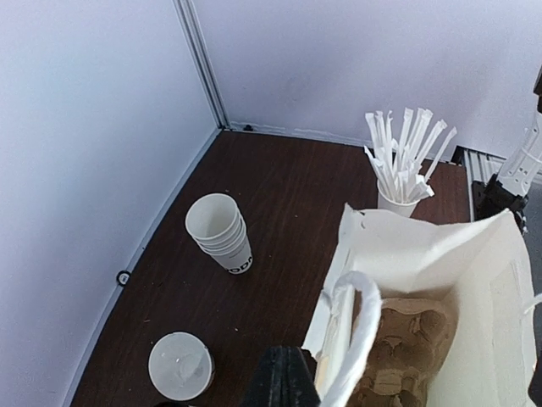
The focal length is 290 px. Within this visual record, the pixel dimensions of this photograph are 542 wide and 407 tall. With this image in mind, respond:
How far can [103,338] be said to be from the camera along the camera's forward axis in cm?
49.8

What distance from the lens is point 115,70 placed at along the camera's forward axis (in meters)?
0.472

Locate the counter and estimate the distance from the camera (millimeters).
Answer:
(296, 195), 643 millimeters

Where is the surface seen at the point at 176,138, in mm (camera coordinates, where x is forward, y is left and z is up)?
(705, 270, 194)

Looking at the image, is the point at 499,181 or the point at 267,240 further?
the point at 267,240

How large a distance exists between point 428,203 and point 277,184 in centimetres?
35.2

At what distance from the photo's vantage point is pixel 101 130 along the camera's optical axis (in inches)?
18.97

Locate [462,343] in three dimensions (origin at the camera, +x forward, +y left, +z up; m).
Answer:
(0.200, -0.165, -0.118)

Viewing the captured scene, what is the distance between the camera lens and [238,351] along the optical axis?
46.1cm

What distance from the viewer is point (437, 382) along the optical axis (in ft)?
0.725

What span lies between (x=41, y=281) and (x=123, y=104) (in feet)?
1.295

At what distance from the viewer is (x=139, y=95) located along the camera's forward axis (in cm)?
55.2

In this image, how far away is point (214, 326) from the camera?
1.618 feet

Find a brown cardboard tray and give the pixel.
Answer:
[406,356]

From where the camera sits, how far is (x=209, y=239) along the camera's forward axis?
0.416m

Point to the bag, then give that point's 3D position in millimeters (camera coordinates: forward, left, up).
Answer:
(423, 280), at (218, -124, -58)

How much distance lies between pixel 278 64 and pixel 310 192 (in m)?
0.338

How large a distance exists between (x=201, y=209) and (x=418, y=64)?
0.554 metres

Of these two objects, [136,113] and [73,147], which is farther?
[136,113]
